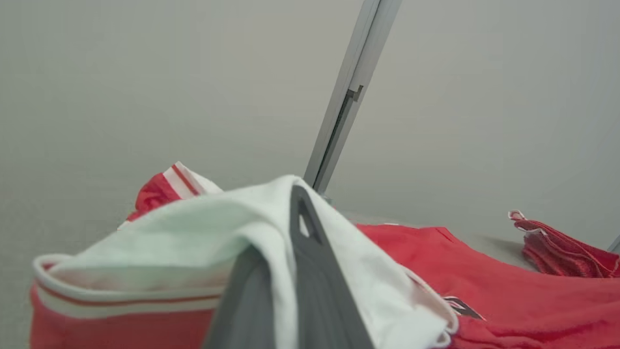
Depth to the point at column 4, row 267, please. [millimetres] Somewhere near 210 millimetres.
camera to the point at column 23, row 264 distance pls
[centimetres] The camera is 21.7 centimetres from the point at column 23, row 264.
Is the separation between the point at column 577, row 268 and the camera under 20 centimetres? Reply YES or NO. NO.
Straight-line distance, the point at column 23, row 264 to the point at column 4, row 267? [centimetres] About 1.1 centimetres, straight-line.
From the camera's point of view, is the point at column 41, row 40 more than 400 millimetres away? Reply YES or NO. YES.
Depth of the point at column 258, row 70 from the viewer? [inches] I'd say 23.8 inches.
